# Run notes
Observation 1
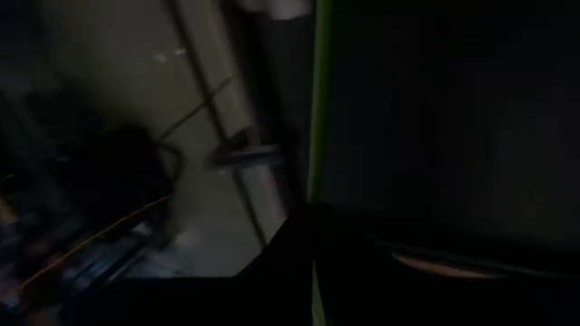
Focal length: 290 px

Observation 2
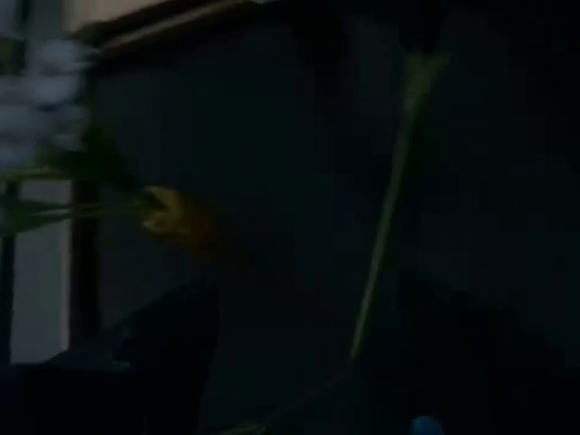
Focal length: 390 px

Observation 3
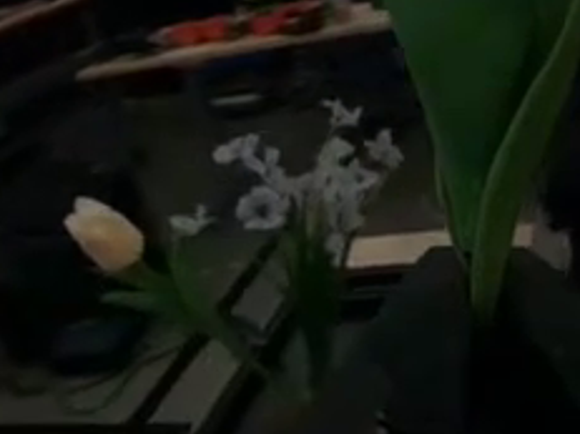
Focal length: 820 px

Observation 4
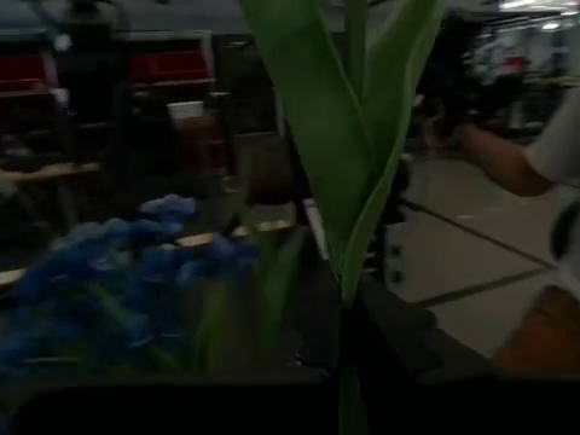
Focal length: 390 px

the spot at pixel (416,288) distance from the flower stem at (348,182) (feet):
8.0
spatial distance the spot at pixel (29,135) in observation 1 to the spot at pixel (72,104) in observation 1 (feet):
1.5
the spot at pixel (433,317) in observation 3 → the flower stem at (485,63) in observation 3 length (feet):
0.1
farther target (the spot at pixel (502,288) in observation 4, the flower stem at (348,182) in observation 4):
spot at pixel (502,288) in observation 4
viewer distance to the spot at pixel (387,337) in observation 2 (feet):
1.3
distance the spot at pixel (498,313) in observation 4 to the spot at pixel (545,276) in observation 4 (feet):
1.9
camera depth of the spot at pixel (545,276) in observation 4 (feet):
7.7
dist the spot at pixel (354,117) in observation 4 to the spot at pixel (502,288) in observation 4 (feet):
8.3
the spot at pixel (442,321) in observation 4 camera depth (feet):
6.6
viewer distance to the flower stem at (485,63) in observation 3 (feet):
0.3
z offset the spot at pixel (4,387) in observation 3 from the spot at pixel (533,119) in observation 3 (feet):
9.0
